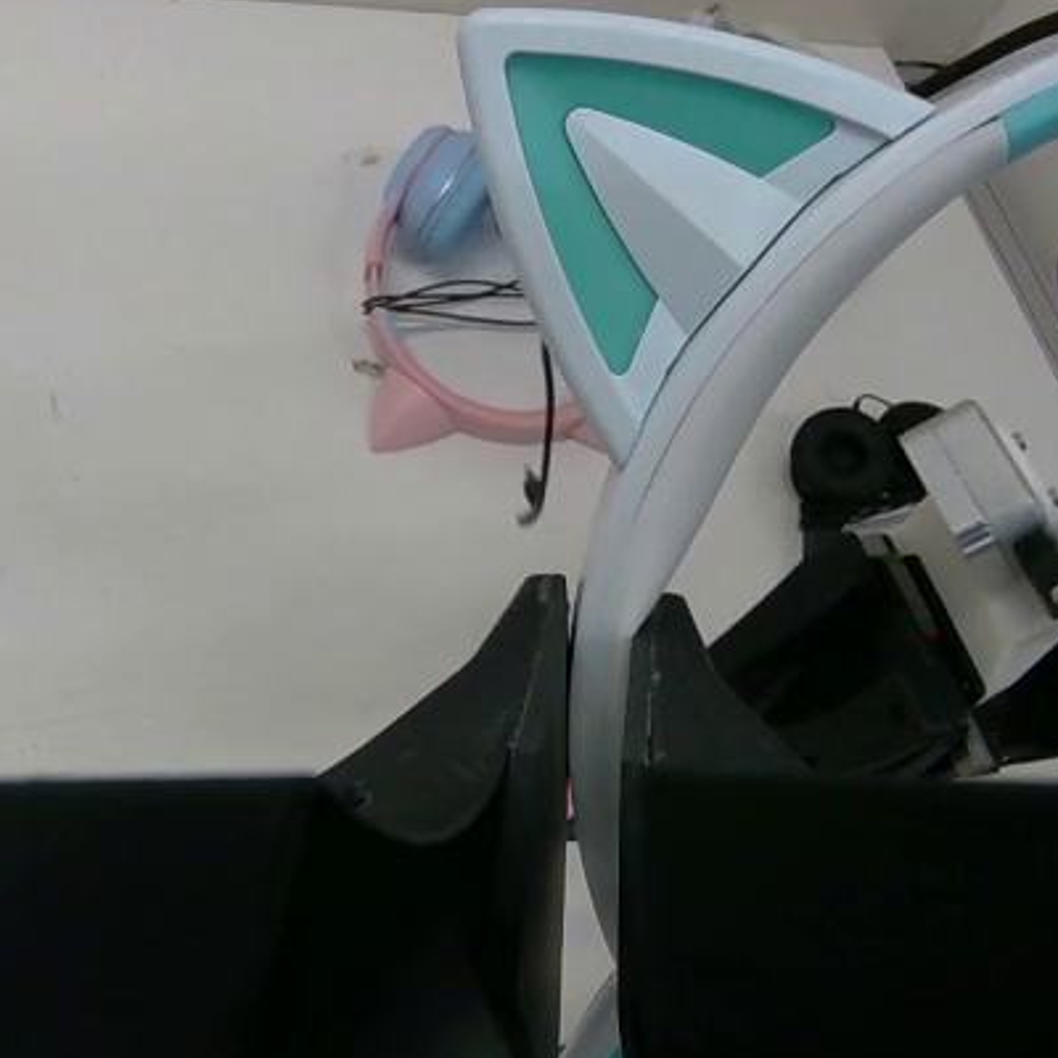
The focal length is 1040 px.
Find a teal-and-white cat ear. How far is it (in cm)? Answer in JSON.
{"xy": [654, 152], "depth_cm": 11.8}
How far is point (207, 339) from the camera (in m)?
0.597
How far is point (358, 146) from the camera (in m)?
0.699
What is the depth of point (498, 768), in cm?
8.1
